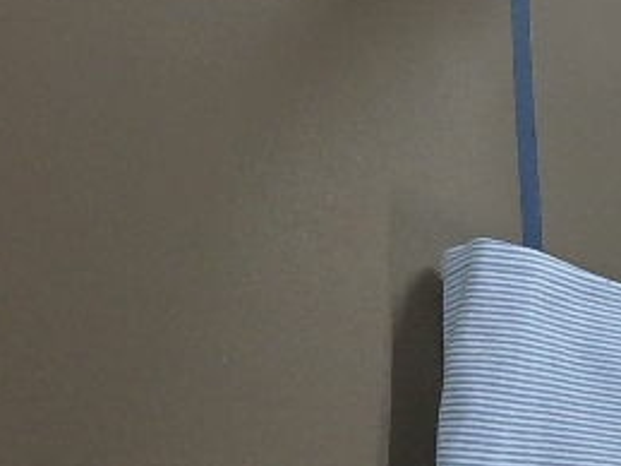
(1) Depth reading at pixel <106, 423>?
[A] 171 millimetres
[B] 815 millimetres
[C] 373 millimetres
Solution: [C]
(2) Can you tell me whether pixel <29, 270> or pixel <603, 8> is closer to the camera?
[A] pixel <603, 8>
[B] pixel <29, 270>
Solution: [B]
(3) How far does the camera sit from pixel <408, 359>?
[A] 108 millimetres
[B] 214 millimetres
[C] 55 millimetres
[D] 422 millimetres
Solution: [D]
(4) From the camera's point of view, is pixel <286, 275> more than 800 millimetres away?
[A] No
[B] Yes
Solution: [A]
(5) Depth reading at pixel <32, 234>?
[A] 382 millimetres
[B] 256 millimetres
Solution: [A]
(6) Pixel <603, 8> from pixel <286, 275>, distance?
[A] 219 millimetres
[B] 111 millimetres
Solution: [A]
(7) how far is pixel <32, 234> from pixel <106, 423> in real life
[A] 115 millimetres
[B] 201 millimetres
[C] 66 millimetres
[D] 349 millimetres
Solution: [C]
(8) What's the 3D distance pixel <312, 138> to pixel <408, 359>?
[A] 92 millimetres
[B] 49 millimetres
Solution: [A]
